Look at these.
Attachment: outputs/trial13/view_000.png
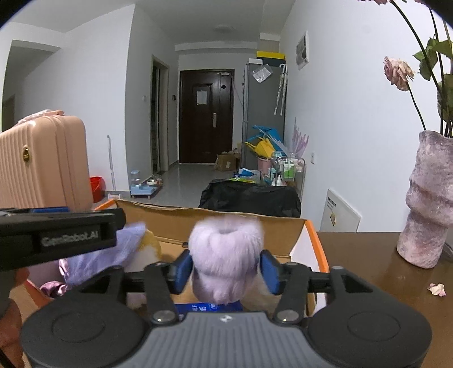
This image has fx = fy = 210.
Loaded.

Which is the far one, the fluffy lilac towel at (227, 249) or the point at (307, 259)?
point at (307, 259)

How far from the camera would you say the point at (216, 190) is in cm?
107.9

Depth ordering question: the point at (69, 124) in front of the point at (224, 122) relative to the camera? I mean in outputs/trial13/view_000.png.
Yes

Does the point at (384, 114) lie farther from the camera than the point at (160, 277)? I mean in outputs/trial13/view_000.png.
Yes

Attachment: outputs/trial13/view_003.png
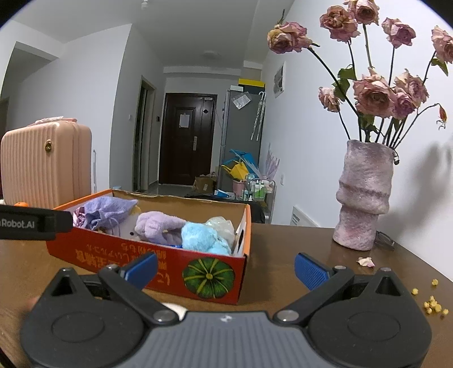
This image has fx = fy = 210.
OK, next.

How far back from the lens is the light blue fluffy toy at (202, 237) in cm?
28.5

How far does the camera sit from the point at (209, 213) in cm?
44.4

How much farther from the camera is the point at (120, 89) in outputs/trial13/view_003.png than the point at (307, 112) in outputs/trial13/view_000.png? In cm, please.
59.2

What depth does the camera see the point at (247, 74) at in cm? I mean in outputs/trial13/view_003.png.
323.3

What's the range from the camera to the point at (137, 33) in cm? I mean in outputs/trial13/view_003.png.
215.0

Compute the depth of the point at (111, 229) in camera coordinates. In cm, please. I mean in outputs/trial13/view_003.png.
26.9

